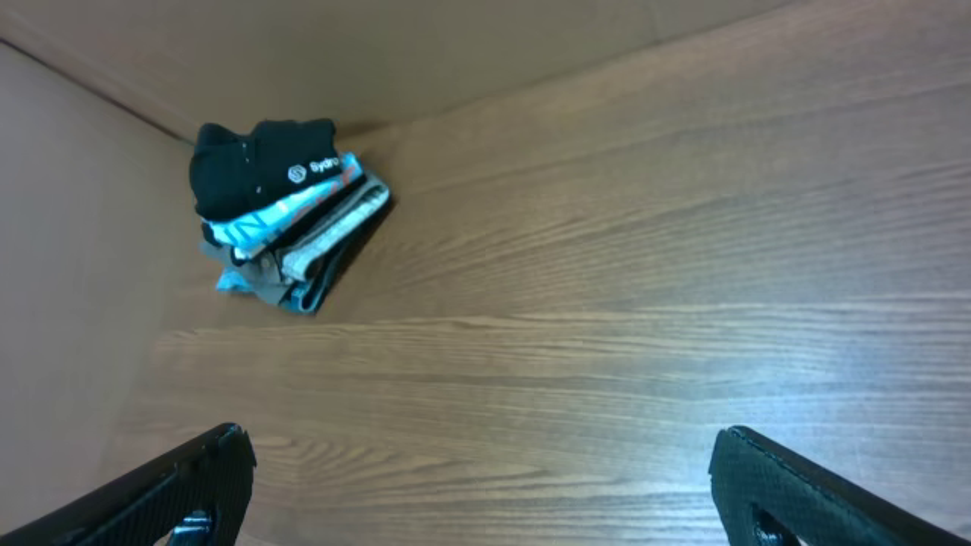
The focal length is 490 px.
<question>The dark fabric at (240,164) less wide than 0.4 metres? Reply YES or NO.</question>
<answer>YES</answer>
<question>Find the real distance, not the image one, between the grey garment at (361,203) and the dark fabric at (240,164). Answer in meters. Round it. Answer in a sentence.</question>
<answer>As the crow flies, the grey garment at (361,203) to the dark fabric at (240,164) is 0.17 metres.</answer>
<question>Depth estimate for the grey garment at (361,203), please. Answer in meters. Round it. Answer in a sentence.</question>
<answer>The distance between the camera and the grey garment at (361,203) comes out to 0.73 metres.</answer>
